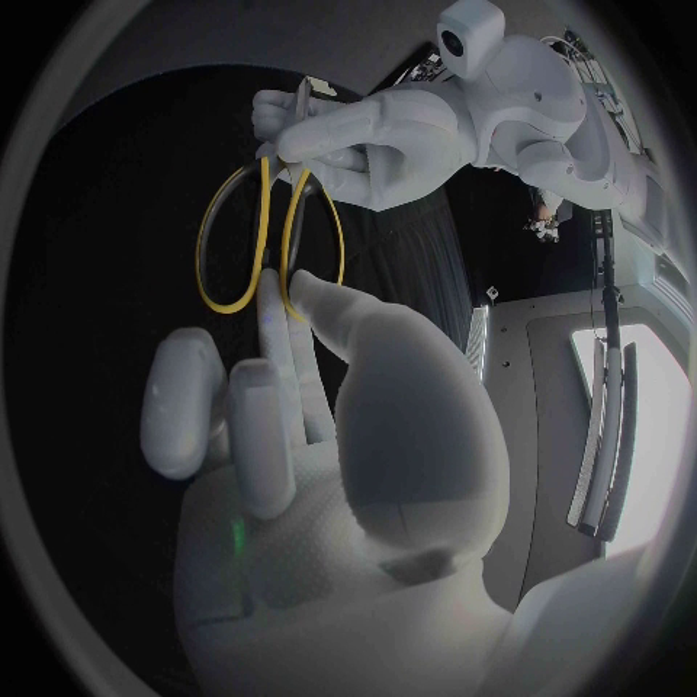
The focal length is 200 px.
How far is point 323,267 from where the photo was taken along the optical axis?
0.594 m

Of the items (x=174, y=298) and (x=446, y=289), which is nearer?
(x=174, y=298)

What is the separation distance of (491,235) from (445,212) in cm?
75.2

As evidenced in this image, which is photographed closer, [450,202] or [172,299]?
[172,299]

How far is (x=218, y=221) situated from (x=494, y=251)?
9.268ft

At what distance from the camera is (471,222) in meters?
1.978

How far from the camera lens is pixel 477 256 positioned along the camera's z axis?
212.1 centimetres

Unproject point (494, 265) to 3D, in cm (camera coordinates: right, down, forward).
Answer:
(196.9, -86.5, 202.0)

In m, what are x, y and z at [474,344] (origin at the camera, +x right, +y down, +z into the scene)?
(1.488, -0.026, 1.941)

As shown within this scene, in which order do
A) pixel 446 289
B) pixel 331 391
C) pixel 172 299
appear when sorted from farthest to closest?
1. pixel 446 289
2. pixel 331 391
3. pixel 172 299

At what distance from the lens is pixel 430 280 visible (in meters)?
1.245

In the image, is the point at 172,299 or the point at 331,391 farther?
the point at 331,391

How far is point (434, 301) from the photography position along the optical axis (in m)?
1.286

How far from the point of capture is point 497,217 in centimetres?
172.6

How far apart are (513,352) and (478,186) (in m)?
1.593

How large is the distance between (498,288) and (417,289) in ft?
6.552

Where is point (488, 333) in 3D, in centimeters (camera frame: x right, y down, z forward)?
(172.8, -13.8, 195.4)

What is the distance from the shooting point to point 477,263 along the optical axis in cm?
215.8

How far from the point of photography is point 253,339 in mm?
447

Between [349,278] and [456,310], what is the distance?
1.519 m

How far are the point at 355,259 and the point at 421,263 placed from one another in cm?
66.8

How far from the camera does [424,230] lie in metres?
1.250

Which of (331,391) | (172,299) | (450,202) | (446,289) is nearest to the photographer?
(172,299)
